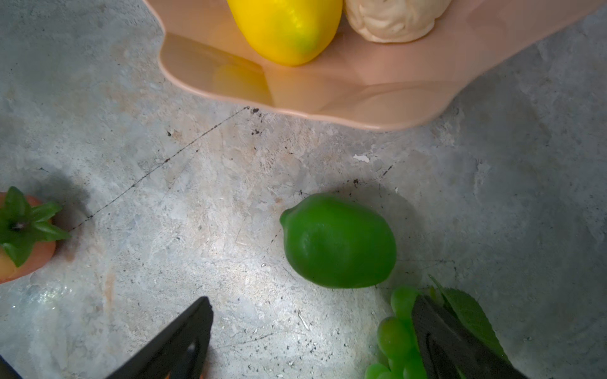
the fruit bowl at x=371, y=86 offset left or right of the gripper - Right by 36 mm
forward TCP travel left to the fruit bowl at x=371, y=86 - 73 mm
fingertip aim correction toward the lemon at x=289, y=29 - Left by 9 mm; up by 104 mm
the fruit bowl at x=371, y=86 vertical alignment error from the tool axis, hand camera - Up by 80 mm
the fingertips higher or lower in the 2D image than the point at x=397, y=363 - Higher
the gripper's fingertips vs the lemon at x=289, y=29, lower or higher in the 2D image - Lower
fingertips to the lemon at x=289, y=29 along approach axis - 55 mm
